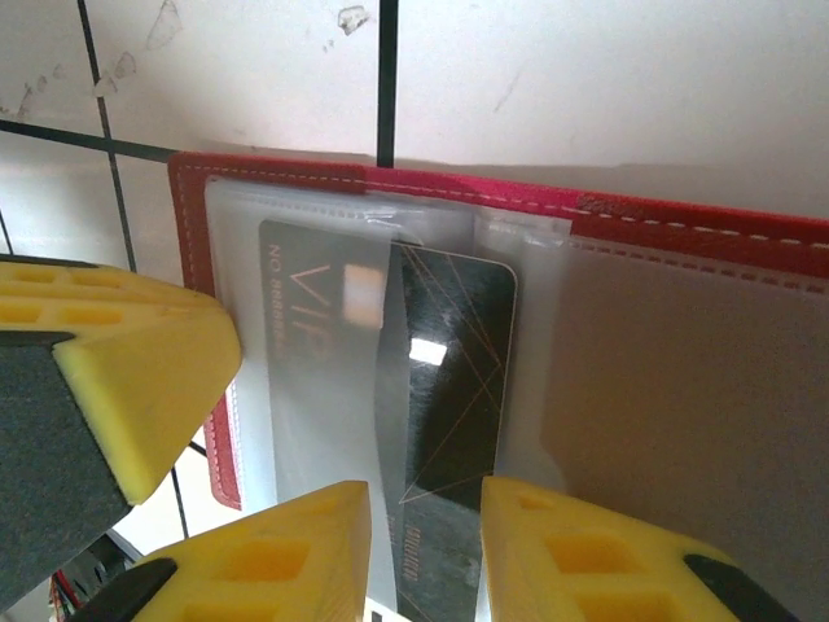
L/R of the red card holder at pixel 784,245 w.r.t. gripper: right
